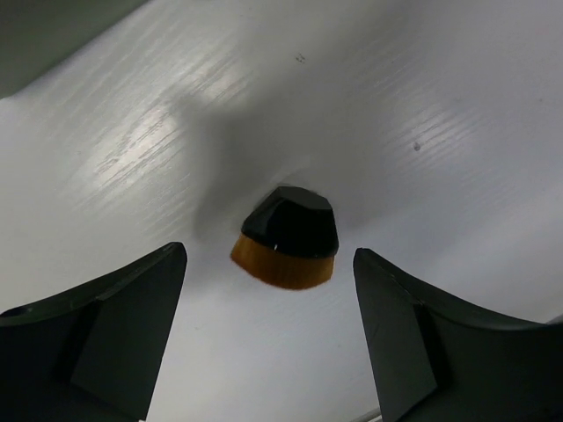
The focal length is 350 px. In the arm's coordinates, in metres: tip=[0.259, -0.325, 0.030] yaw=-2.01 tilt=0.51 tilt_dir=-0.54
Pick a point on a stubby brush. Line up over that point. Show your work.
Stubby brush: at (288, 239)
Spot straight below the gripper: (267, 252)
Gap right in the image ≈ 0.009 m
Gap up in the image ≈ 0.010 m
Image right, in the arm's axes = (cos(yaw), sin(yaw)) = (cos(-2.01), sin(-2.01)) = (-0.425, -0.905)
Image up, in the arm's axes = (-sin(yaw), cos(yaw)) = (0.905, -0.425)
Move = gap right × image right + gap up × image up = 0.009 × (-0.425, -0.905) + 0.010 × (0.905, -0.425) = (0.005, -0.012) m
Target = tip + move = (0.259, -0.325) + (0.005, -0.012) = (0.264, -0.337) m
Length of the move = √(0.005² + (-0.012)²) = 0.013 m
Lined up to begin with (within 0.02 m)? 0.013 < 0.02, so yes
